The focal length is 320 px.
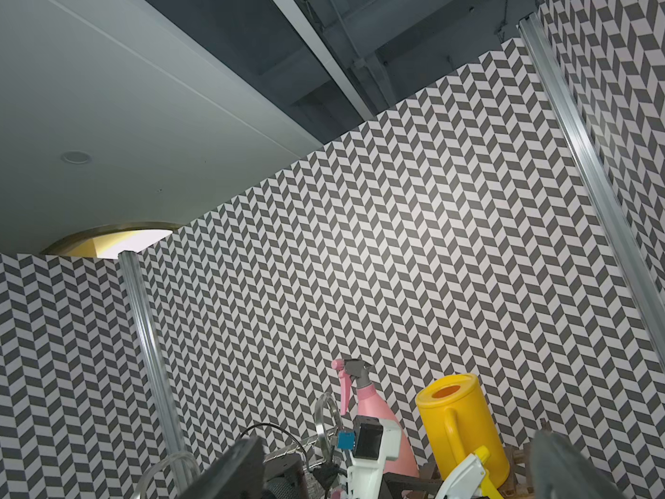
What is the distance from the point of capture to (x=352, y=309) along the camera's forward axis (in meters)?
0.74

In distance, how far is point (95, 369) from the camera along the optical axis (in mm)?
848

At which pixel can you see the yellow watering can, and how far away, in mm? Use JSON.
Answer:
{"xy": [458, 420], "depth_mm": 385}

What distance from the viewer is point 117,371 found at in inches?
34.88

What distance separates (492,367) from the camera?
0.61 m

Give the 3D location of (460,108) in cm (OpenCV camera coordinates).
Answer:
(26.9, -27.1, 64.6)

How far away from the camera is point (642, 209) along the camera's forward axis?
454 mm

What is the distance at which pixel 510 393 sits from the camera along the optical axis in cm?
60.1

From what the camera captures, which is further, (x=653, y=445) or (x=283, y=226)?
(x=283, y=226)

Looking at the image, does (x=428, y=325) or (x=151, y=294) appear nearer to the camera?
(x=428, y=325)

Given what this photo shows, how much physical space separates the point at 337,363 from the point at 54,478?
68.1 centimetres

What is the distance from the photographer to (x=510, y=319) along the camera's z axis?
1.980 feet

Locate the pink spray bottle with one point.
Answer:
[373,410]

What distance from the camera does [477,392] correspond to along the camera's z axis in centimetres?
40.4

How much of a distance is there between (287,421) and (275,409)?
0.136ft

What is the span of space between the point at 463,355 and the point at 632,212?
38.1 cm

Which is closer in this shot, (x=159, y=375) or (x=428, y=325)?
(x=428, y=325)

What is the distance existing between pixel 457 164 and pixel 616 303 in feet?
1.25

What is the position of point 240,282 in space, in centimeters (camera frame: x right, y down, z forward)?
(-23.3, 8.3, 86.1)
